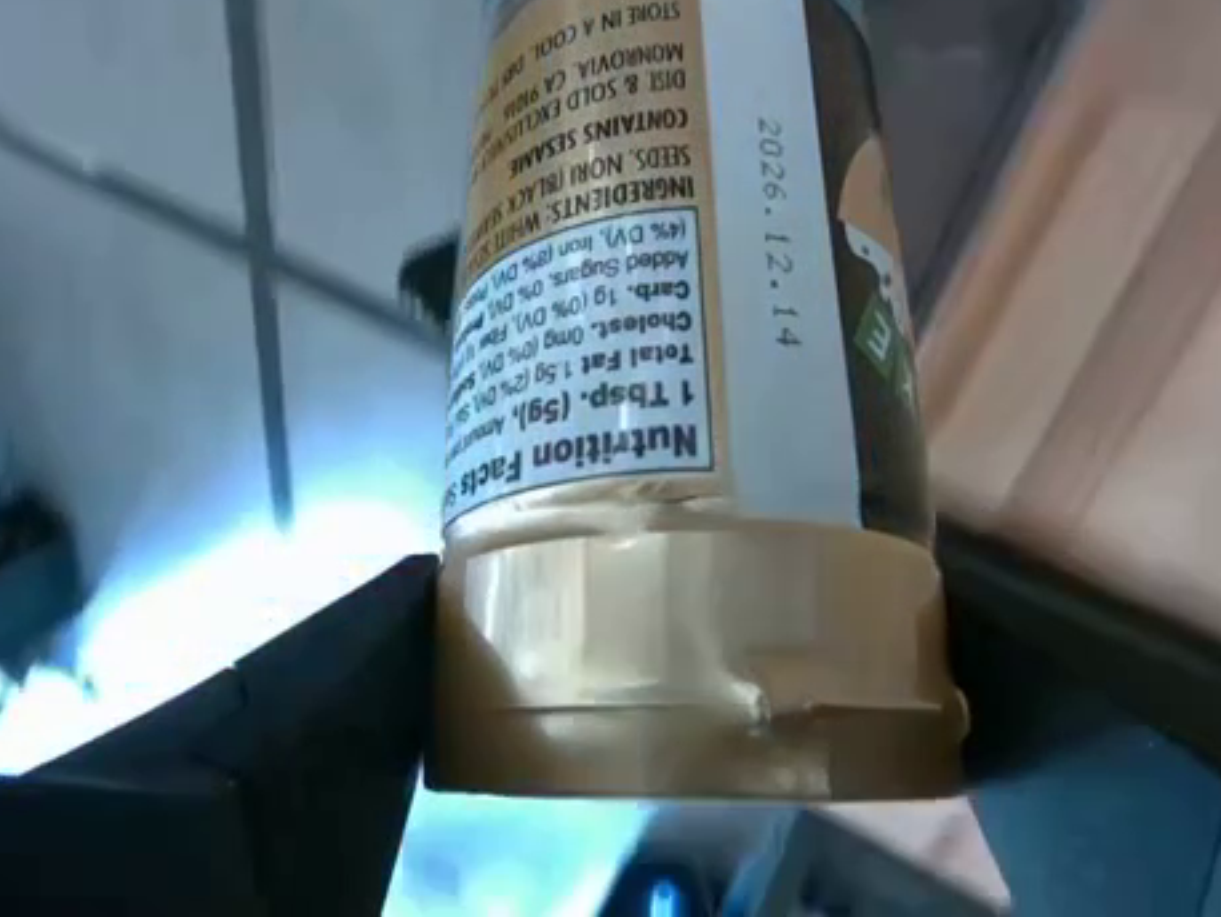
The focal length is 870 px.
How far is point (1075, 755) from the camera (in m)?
0.075
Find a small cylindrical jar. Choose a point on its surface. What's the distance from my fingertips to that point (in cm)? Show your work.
Where the fingertips would meet: at (681, 599), depth ≈ 11.0 cm
Small cylindrical jar: at (691, 635), depth ≈ 7.9 cm
Ahead = object depth - fingertip depth = 7.9 - 11.0 = -3.1 cm
Right of the fingertips ≈ -0.2 cm
Down from the fingertips ≈ -0.2 cm
Distance = √(ahead² + right² + down²) = √((-3.1)² + (-0.2)² + (-0.2)²) = 3.1 cm
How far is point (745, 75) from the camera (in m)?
0.098
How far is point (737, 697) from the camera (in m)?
0.077
